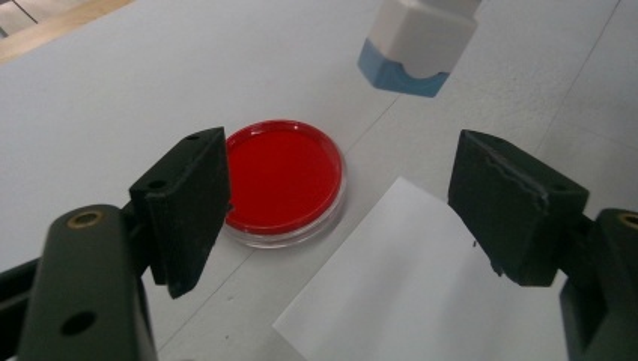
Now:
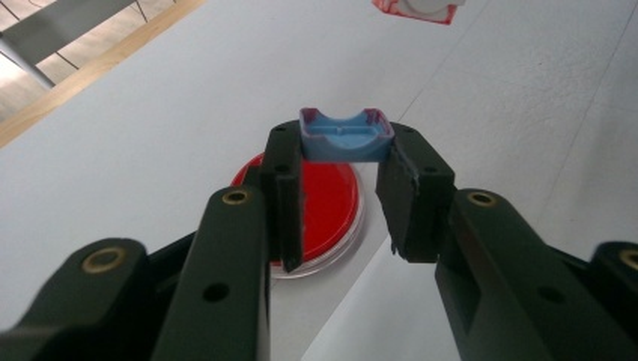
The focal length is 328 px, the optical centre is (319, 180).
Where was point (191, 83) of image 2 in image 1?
[177, 50]
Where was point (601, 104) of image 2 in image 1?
[562, 121]
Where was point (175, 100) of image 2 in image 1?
[158, 64]
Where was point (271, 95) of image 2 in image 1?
[260, 73]
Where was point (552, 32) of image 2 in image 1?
[527, 52]
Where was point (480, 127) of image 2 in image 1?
[457, 127]
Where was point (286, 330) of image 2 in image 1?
[259, 297]
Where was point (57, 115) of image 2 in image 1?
[21, 61]
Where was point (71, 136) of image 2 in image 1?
[36, 85]
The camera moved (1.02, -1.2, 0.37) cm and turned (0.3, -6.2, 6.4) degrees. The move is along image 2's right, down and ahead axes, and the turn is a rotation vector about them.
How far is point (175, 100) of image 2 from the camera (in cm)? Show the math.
Same point in image 1: (158, 64)
Lens distortion: small
Without the rotation = (158, 64) rotated by (-0.3, 6.2, -6.4) degrees = (189, 87)
Parallax in x = 189 − 175 = 14 px
Pixels from centre = 189 − 319 = -130 px
Depth = (focal length × move right − pixels from centre × move ahead) / parallax = (328 × 1.02 − (-130) × 0.37) / 14 = (334.56 − (-48.1)) / 14 = 382.66 / 14 = 27.3 cm
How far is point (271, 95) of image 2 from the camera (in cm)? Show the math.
Same point in image 1: (260, 73)
Lens distortion: small
Without the rotation = (260, 73) rotated by (-0.3, 6.2, -6.4) degrees = (285, 82)
Parallax in x = 285 − 271 = 14 px
Pixels from centre = 285 − 319 = -34 px
Depth = (focal length × move right − pixels from centre × move ahead) / parallax = (328 × 1.02 − (-34) × 0.37) / 14 = (334.56 − (-12.58)) / 14 = 347.14 / 14 = 24.8 cm
